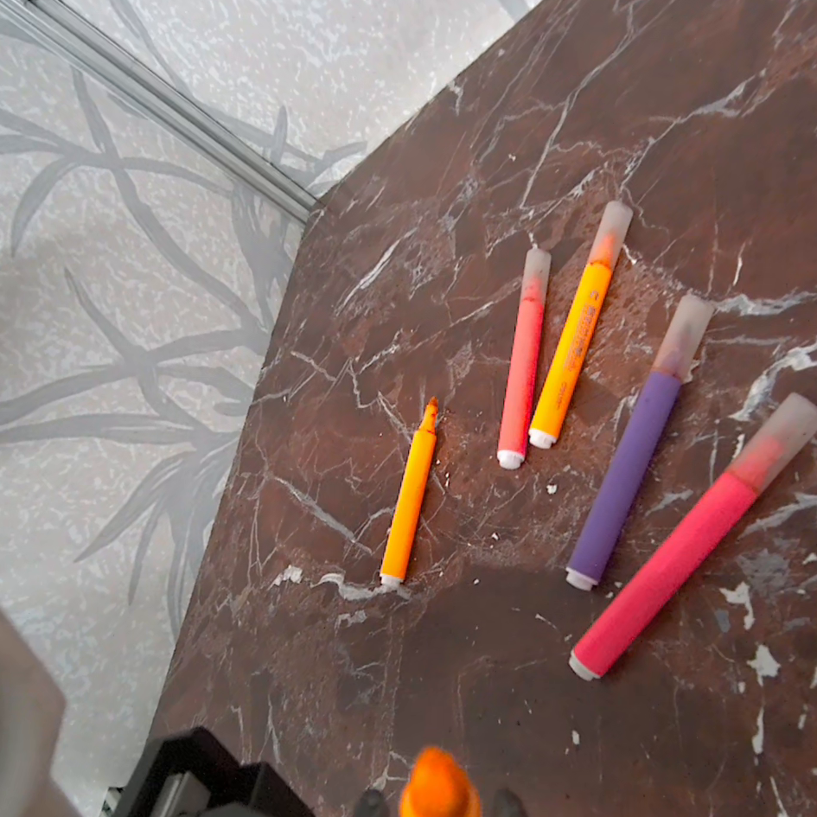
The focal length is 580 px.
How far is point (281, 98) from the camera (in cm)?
68.8
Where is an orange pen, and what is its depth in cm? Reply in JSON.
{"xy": [420, 458], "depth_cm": 38.5}
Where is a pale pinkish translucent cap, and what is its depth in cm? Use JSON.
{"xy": [616, 216], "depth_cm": 32.1}
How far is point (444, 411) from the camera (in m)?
0.402
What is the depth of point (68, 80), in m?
0.660
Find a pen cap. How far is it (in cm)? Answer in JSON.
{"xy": [794, 422], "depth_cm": 21.5}
